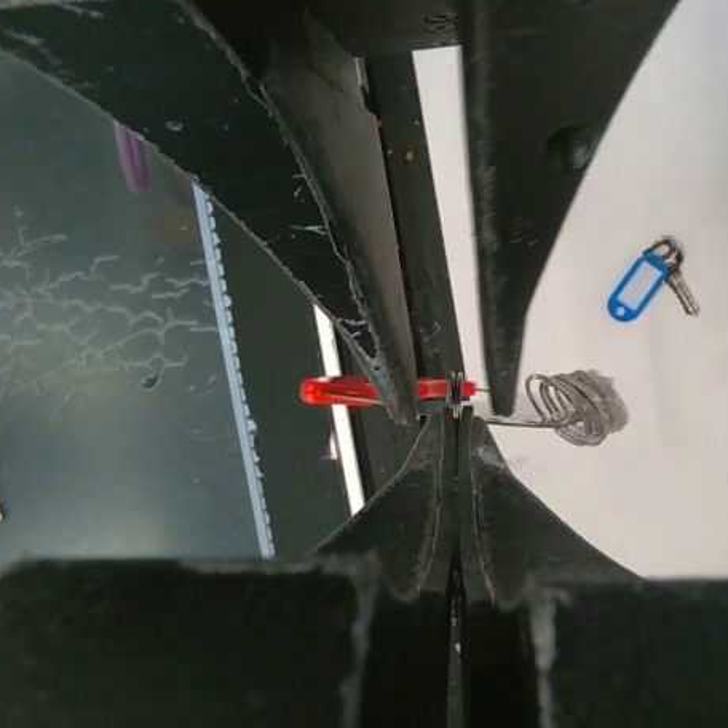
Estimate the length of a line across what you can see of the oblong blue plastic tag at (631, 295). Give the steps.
Actual size: about 4.7 cm
Opposite edges: (615, 317), (660, 259)
Size in pixels = sqrt((660 - 615)^2 + (317 - 259)^2) = 73 px
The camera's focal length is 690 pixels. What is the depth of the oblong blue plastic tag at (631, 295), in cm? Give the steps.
Distance from the camera = focal length * actual size / size in pixels = 690 * 4.7 / 73 = 44.4 cm
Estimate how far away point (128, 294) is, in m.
0.483
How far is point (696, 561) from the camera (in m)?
0.457
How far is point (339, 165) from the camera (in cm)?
10.9
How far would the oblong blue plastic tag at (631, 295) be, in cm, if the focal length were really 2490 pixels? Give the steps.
Distance from the camera = focal length * actual size / size in pixels = 2490 * 4.7 / 73 = 160.3 cm
